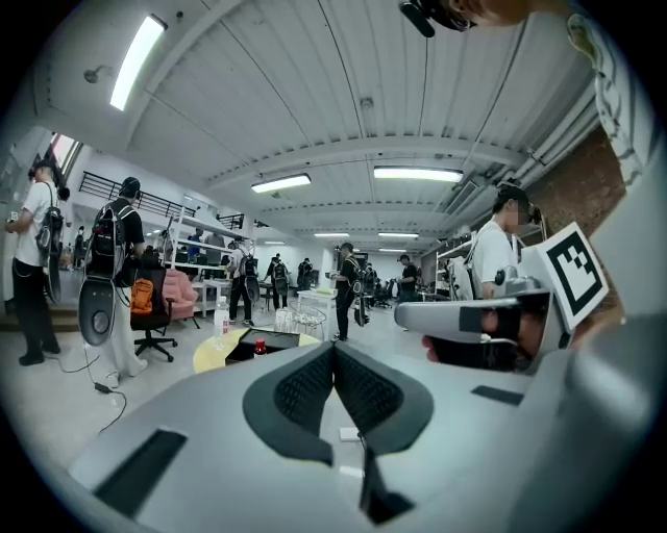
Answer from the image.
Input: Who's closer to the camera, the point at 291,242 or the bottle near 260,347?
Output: the bottle near 260,347
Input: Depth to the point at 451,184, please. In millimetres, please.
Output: 2377 mm
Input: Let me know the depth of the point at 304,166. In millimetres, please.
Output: 2429 mm
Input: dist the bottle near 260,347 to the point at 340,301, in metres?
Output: 1.888 m
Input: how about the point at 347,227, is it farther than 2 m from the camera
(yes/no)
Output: yes
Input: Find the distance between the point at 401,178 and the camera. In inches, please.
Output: 100.1 in
